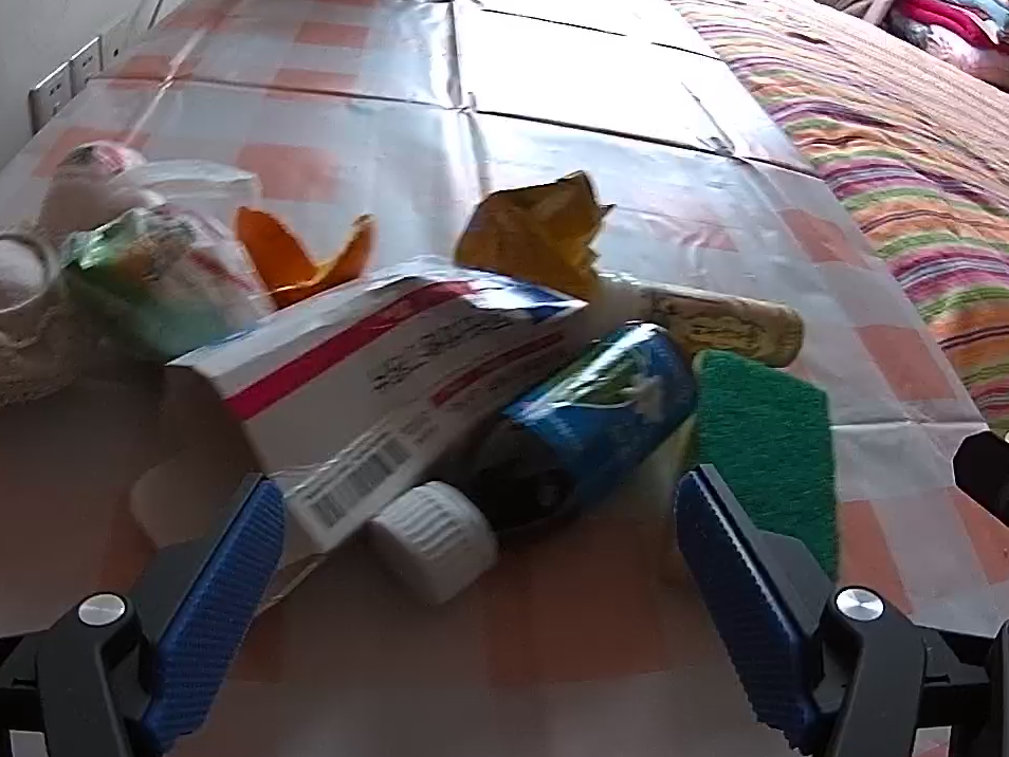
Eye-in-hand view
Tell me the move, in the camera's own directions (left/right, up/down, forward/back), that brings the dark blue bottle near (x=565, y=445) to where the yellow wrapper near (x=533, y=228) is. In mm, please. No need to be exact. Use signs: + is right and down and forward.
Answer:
[-3, -69, 76]
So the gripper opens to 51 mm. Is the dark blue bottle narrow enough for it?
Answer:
Yes.
